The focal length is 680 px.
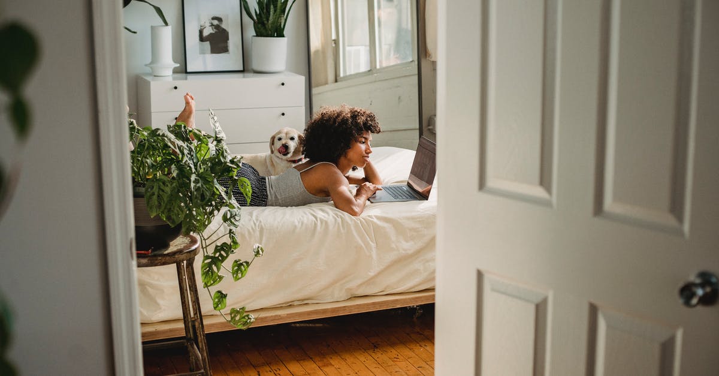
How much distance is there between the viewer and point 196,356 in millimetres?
2402

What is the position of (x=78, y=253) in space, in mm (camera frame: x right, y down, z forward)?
(-545, 128, 1324)

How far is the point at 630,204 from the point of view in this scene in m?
1.33

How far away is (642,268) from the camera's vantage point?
131 cm

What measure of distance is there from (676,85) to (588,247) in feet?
1.21

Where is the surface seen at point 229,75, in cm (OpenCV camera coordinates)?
(-90, -77, 471)

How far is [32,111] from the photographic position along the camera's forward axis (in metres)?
1.23

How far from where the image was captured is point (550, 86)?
145cm

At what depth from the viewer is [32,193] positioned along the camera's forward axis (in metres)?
1.27

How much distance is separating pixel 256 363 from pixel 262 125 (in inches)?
86.0

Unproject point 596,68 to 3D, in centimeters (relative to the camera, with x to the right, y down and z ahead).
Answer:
(47, -24, 135)

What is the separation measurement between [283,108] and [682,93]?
143 inches

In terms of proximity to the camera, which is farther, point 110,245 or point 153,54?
point 153,54

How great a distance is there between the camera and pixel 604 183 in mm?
1377

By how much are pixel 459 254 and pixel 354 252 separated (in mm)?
1099

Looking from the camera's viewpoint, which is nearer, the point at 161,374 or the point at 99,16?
the point at 99,16

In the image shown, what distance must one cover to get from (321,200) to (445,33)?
4.99ft

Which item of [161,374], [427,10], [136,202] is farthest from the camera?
[427,10]

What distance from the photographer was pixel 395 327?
314 cm

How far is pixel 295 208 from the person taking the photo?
2.92 meters

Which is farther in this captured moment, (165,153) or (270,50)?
(270,50)

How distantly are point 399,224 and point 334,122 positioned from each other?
0.62 m

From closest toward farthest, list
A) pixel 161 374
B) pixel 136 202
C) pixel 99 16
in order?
1. pixel 99 16
2. pixel 136 202
3. pixel 161 374
